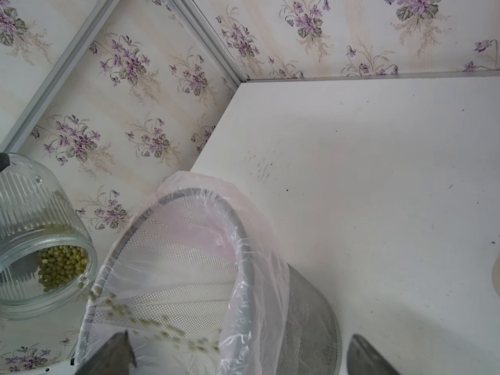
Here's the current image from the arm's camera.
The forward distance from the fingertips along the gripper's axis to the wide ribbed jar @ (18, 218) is 113 mm.
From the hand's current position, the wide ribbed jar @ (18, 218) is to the left.
